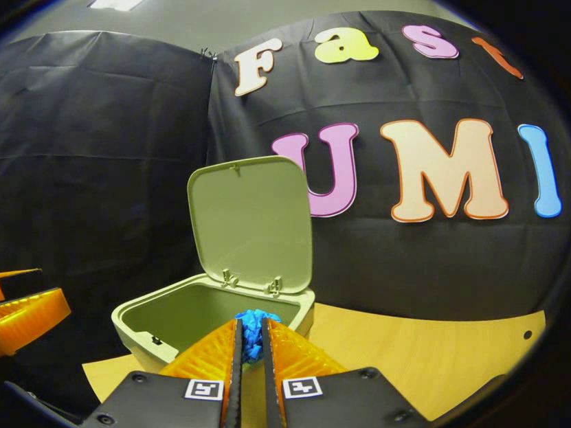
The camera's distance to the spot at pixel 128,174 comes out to 61.9 centimetres.
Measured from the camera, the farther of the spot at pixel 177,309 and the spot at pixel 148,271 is the spot at pixel 148,271.
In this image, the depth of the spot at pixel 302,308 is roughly 24.7 centimetres.
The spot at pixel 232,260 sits 32.1 centimetres from the camera.
